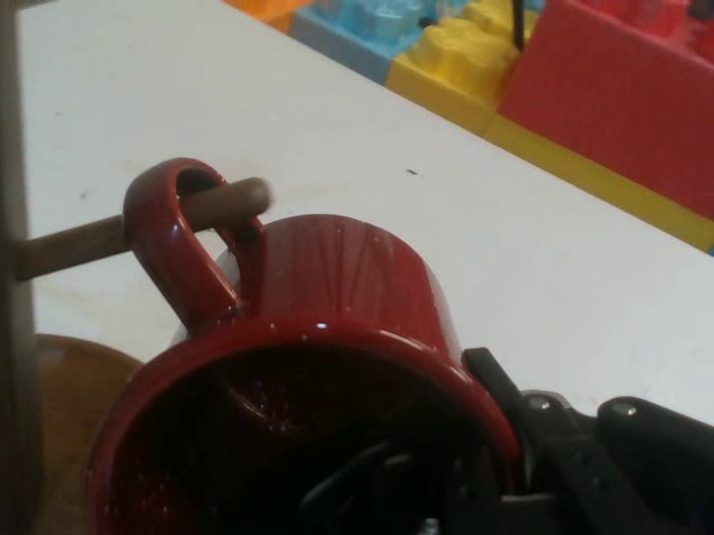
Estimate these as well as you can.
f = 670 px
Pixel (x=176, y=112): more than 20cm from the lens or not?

Yep.

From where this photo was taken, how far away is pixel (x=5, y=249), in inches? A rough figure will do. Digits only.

6

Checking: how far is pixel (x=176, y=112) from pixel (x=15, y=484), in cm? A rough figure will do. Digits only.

32

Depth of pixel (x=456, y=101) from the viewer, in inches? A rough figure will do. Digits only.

33

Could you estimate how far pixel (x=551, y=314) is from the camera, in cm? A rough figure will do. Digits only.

43

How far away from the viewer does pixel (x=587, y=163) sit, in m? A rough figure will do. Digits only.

0.80

